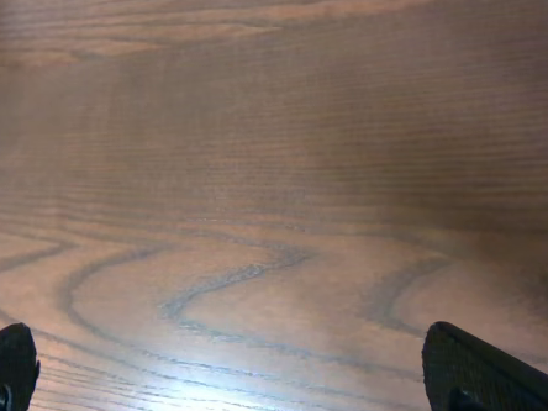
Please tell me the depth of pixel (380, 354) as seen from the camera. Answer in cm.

24.5 centimetres

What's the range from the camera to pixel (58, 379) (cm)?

28.2 centimetres

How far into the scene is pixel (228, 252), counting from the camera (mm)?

281 millimetres

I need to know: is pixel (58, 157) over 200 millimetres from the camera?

yes

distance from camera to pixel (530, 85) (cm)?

26.9 centimetres

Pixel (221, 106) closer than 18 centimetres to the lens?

no

